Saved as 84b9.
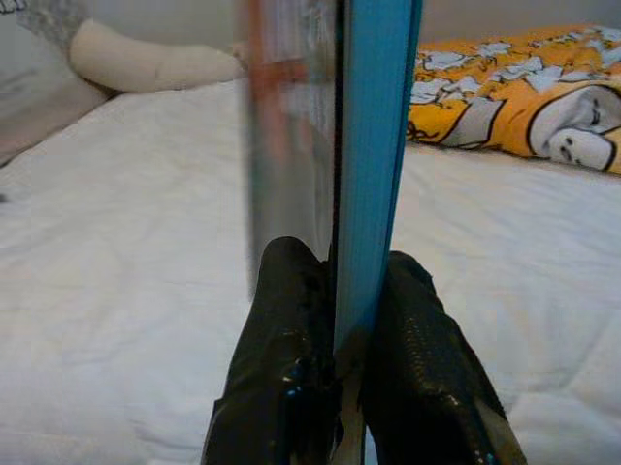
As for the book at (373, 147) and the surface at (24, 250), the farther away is the surface at (24, 250).
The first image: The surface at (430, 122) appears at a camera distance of 23.6 inches.
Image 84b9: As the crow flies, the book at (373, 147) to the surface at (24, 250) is 23.0 inches.
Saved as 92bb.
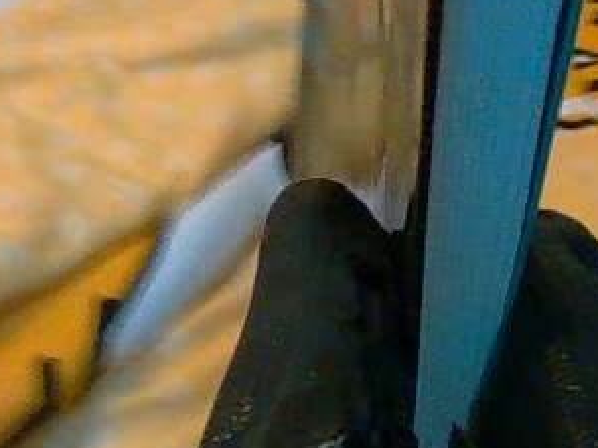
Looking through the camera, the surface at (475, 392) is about 2.7 inches away.
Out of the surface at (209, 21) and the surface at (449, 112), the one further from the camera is the surface at (209, 21).
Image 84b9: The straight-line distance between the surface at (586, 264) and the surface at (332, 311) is 15.6 inches.
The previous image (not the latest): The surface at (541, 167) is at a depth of 20.4 inches.
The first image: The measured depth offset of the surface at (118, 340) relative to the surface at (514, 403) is 2.6 inches.
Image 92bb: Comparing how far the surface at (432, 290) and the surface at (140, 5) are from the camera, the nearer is the surface at (432, 290).
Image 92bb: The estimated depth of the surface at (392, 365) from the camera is 2.5 inches.
